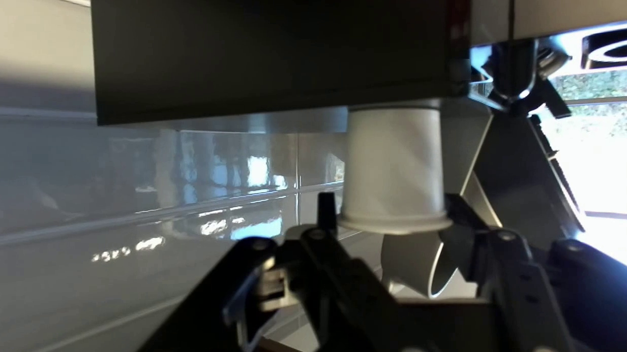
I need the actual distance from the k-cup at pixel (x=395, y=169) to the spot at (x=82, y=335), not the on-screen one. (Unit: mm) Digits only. 371
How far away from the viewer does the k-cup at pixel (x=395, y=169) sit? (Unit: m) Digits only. 0.139
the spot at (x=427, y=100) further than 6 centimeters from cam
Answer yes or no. Yes.
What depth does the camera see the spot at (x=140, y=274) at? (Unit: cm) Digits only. 40.6
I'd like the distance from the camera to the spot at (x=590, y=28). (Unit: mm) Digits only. 159
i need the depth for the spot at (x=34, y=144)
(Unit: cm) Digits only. 32.0
